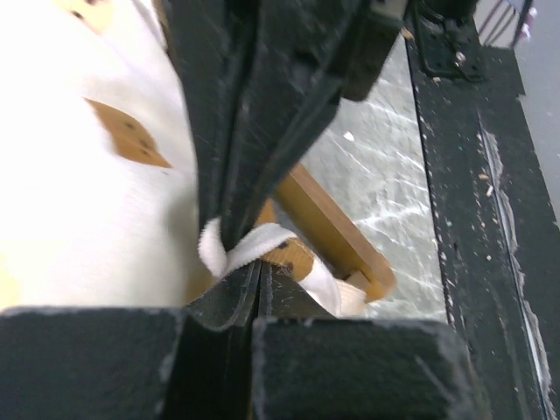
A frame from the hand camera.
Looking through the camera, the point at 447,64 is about 37cm away.
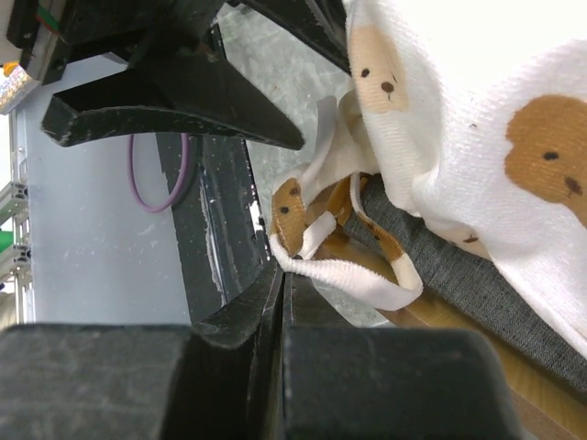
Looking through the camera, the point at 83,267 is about 52cm away.
